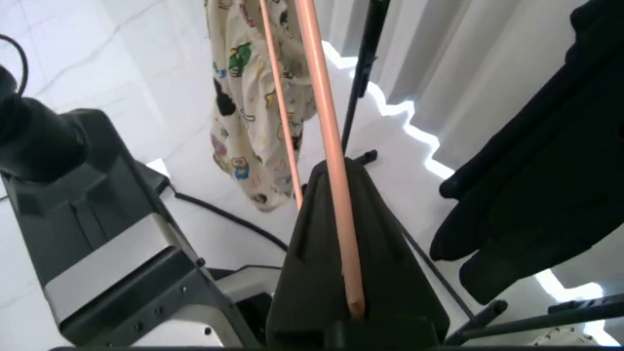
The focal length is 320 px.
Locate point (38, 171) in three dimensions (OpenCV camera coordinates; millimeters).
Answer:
(-326, -7, 371)

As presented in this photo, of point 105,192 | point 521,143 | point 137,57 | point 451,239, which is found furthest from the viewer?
point 137,57

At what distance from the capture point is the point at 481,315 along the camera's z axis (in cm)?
106.7

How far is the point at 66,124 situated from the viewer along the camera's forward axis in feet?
1.284

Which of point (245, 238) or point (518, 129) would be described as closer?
point (518, 129)

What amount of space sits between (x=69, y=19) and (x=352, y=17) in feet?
4.977

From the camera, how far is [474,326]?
1044 mm

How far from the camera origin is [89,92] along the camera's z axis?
4.750ft

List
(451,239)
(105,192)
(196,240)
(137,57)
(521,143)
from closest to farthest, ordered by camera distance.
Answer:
1. (105,192)
2. (521,143)
3. (451,239)
4. (196,240)
5. (137,57)

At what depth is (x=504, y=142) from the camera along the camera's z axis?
0.587 metres

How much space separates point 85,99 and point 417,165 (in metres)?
1.524

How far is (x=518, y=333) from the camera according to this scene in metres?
0.764

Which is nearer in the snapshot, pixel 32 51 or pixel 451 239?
pixel 451 239

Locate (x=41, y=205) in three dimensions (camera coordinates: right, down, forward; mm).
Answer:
(-333, 35, 383)

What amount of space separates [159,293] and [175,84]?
1.330 metres

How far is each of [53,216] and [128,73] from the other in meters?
1.365

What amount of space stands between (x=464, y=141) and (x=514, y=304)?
60.8 cm

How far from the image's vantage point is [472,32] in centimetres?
102.6

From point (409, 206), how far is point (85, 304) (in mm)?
1135

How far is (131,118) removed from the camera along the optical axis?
1381 millimetres

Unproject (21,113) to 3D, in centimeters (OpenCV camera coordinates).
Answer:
(-31.9, -7.0, 34.2)

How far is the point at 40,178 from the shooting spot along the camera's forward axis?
0.379 m

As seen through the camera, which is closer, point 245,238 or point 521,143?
point 521,143
